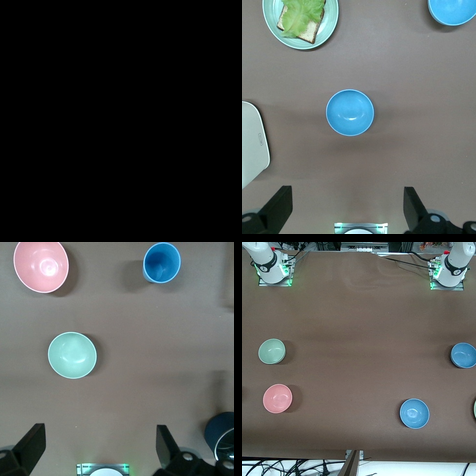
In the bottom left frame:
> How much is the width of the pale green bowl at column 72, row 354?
14.0 cm
